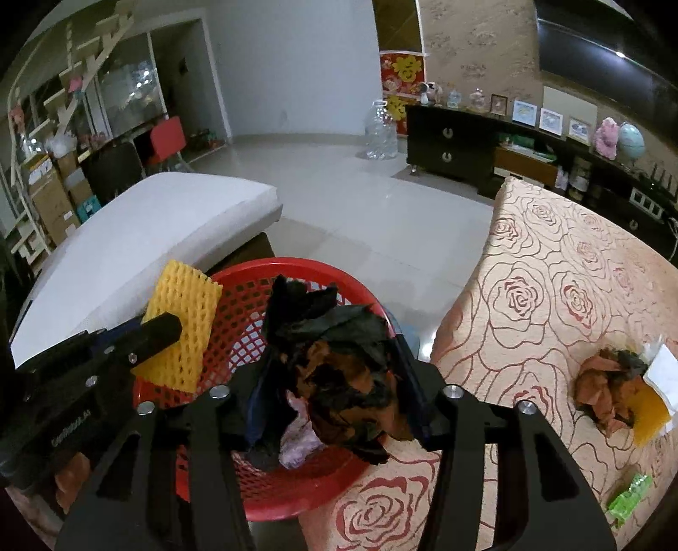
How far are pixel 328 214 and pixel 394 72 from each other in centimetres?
119.8

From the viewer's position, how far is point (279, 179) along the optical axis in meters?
1.64

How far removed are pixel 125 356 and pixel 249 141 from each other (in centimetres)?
332.3

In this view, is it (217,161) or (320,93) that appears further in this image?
(217,161)

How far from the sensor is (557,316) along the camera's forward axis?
220mm

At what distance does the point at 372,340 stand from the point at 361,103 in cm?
212.4

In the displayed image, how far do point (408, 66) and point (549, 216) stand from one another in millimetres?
1576

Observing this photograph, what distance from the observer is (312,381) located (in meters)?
0.10

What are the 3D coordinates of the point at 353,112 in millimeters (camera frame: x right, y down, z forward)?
(138, -1343, 1807)

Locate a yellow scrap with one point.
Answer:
(648,416)

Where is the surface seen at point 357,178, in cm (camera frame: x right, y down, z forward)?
(12.7, -60.0, 147.2)

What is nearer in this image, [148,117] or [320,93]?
[320,93]

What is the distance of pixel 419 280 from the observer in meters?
0.84

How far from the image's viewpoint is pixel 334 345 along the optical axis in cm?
10.3

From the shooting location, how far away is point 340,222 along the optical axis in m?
1.15

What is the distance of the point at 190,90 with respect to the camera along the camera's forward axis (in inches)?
106.33

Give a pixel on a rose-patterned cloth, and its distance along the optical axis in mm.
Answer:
(551,297), 240 mm

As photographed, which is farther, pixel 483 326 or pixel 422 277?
pixel 422 277

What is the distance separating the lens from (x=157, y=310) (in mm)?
128
